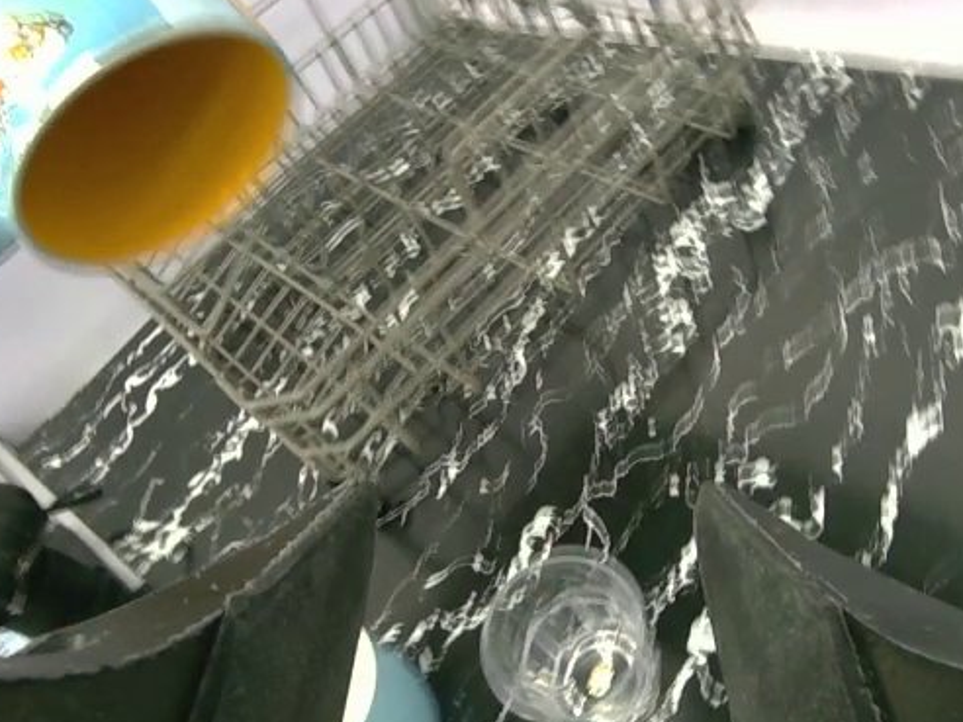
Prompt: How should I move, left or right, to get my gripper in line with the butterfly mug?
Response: Left

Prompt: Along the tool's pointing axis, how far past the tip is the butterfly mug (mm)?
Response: About 108mm

